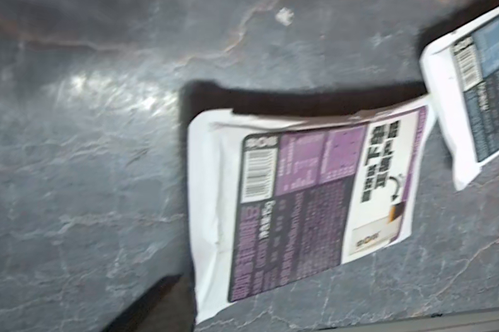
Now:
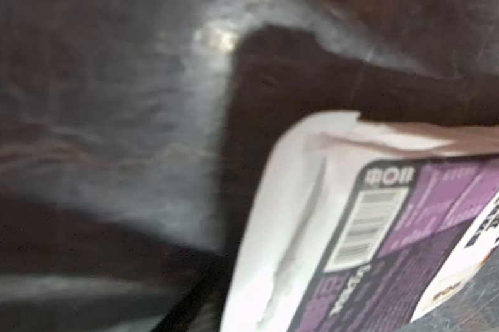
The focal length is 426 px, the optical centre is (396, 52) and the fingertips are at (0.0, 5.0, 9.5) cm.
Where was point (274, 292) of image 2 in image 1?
[218, 220]
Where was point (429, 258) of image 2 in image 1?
[329, 206]
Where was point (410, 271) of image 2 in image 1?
[317, 215]
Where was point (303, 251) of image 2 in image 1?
[225, 191]
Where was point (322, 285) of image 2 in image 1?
[244, 212]
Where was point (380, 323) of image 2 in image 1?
[313, 258]
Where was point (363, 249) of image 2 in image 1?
[262, 188]
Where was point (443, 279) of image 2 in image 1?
[356, 228]
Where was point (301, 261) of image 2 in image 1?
[226, 197]
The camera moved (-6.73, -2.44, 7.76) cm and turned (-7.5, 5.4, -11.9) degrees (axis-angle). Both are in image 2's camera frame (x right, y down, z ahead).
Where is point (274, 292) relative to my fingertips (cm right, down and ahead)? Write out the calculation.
Same point in image 1: (218, 220)
Lens distortion: small
With the camera's turn undone = (218, 220) rotated by (7.5, -5.4, 11.9) degrees = (151, 121)
Disparity in y = 121 - 292 = -171 px
Pixels from centre = 121 - 52 = 69 px
Depth = (focal length · move down - pixels from centre · move ahead) / disparity = (426 · (-2.44) - 69 · 7.76) / (-171) = (-1039.44 - 535.44) / (-171) = -1574.88 / (-171) = 9.2 cm
Right of the camera ≈ -2.7 cm
Down from the camera ≈ 4.9 cm
From the fingertips = (right, down, depth) - fingertips = (-2.7, 4.9, 9.2) - (0.0, 5.0, 9.5) = (-2.7, -0.1, -0.3) cm
Would closing now pinch that exact spot? maybe
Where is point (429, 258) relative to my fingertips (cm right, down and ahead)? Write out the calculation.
Same point in image 1: (329, 206)
Lens distortion: small
With the camera's turn undone = (329, 206) rotated by (7.5, -5.4, 11.9) degrees = (266, 128)
Disparity in x = 266 - 429 = -163 px
Pixels from centre = 266 - 396 = -130 px
Depth = (focal length · move right - pixels from centre · move ahead) / disparity = (426 · (-6.73) - (-130) · 7.76) / (-163) = (-2866.98 - (-1008.8)) / (-163) = -1858.18 / (-163) = 11.4 cm
Right of the camera ≈ 0.9 cm
Down from the camera ≈ 5.2 cm
From the fingertips = (right, down, depth) - fingertips = (0.9, 5.2, 11.4) - (0.0, 5.0, 9.5) = (0.9, 0.2, 1.9) cm
Would closing now pinch that exact spot? no
